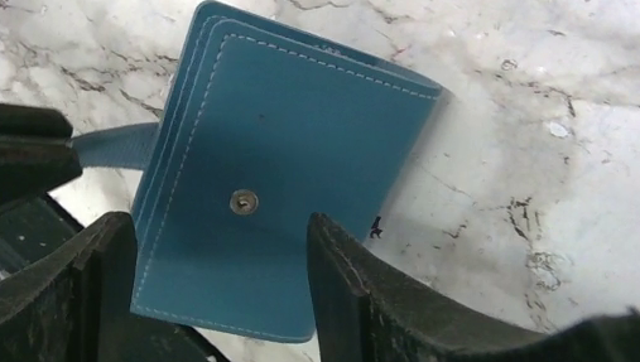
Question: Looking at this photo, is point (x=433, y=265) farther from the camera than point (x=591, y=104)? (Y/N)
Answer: Y.

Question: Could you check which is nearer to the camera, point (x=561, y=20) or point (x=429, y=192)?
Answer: Point (x=561, y=20) is closer to the camera.

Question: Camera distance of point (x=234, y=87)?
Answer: Roughly 0.153 meters.

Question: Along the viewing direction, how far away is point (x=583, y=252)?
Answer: Approximately 0.173 meters.

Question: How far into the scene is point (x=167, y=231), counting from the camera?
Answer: Looks like 0.167 meters.

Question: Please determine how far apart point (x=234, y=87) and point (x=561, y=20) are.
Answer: The distance is about 0.094 meters.

